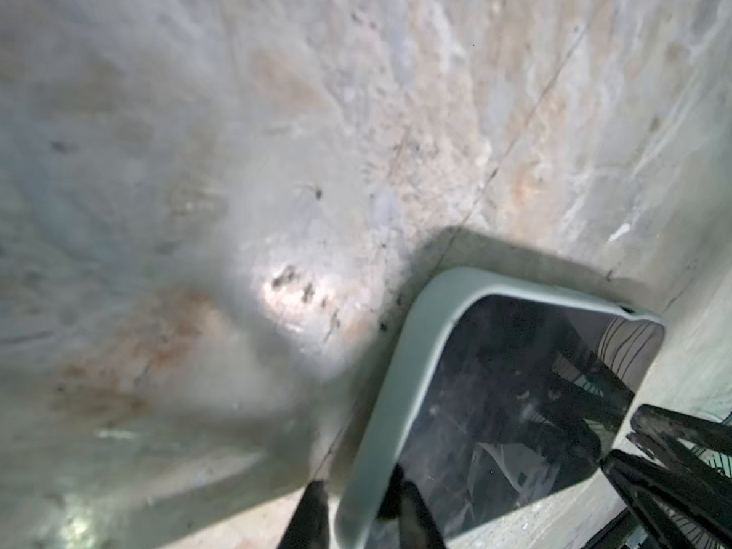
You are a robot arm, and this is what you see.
Estimate the distance between the camera and the pale grey-green phone case @ x=406, y=371. I need it in m. Roughly is fine. Return JSON.
Answer:
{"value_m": 0.09}
Need depth of pixel x=341, y=340 from the camera. I need it in m. Roughly is fine. Return JSON.
Answer:
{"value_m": 0.09}
Tell me the distance from the viewpoint to pixel x=71, y=416. I need it in m. Roughly is fine. Return JSON.
Answer:
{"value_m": 0.06}
Give the depth of pixel x=726, y=126 relative to the camera. I need it in m. Roughly is fine. Return JSON.
Answer:
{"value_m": 0.15}
Along the viewing direction, how far away is pixel x=283, y=128 in m? Roughly is fine. Return JSON.
Answer:
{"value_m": 0.06}
What's the spatial distance between pixel x=71, y=416 and pixel x=343, y=379 in m? Roughly is fine. Return JSON.
Answer:
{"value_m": 0.05}
